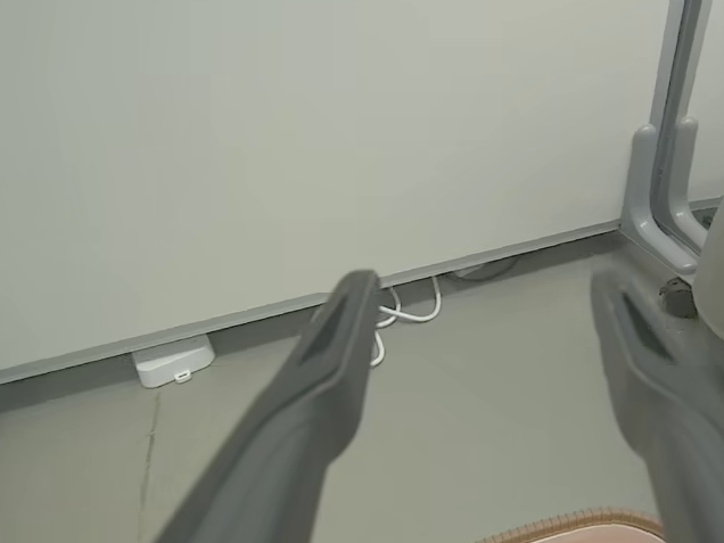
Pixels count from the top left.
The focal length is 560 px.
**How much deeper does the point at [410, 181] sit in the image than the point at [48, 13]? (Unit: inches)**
Roughly 6.5 inches.

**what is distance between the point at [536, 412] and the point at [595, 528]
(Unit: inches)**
Around 10.7 inches.

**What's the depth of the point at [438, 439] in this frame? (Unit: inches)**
Its depth is about 26.1 inches.

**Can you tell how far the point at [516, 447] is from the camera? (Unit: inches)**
I'd estimate 24.8 inches.

